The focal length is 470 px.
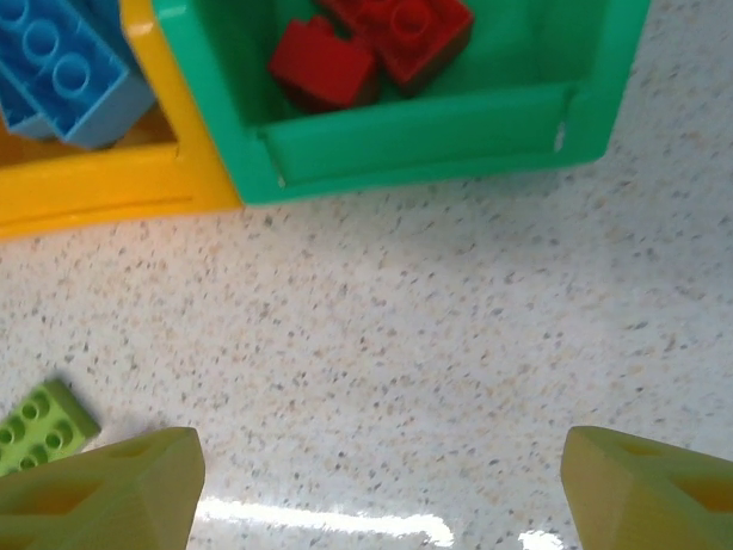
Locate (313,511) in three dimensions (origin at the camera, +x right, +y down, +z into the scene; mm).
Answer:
(-22, 98, 192)

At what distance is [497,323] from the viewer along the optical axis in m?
0.180

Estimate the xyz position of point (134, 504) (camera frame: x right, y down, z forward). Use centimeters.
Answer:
(-3.5, 3.4, 7.0)

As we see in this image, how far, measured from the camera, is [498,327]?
0.592 feet

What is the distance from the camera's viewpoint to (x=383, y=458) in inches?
7.37

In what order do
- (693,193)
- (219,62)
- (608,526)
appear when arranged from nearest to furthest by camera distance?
(608,526) → (219,62) → (693,193)

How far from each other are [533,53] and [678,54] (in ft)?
0.175

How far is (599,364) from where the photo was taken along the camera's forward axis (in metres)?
0.175

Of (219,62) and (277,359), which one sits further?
(277,359)

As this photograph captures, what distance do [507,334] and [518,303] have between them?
0.042 feet

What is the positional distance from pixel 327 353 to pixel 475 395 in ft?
0.200

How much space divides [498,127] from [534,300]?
0.231 feet

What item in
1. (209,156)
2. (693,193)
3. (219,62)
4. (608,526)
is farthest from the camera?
(693,193)

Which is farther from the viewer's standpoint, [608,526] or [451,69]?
[451,69]

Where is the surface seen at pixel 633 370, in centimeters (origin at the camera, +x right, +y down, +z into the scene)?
(10.1, 3.6, 17.3)

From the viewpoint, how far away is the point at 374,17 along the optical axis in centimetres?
16.2

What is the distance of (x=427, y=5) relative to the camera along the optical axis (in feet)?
0.526

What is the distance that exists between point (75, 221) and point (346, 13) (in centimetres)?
12.3

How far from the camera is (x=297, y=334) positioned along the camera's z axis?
7.58 inches

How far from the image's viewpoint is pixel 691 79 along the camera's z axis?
17.0 centimetres

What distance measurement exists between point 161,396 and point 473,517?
0.139m

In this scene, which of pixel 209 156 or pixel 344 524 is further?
pixel 344 524

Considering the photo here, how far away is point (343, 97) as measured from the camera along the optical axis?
0.153 meters
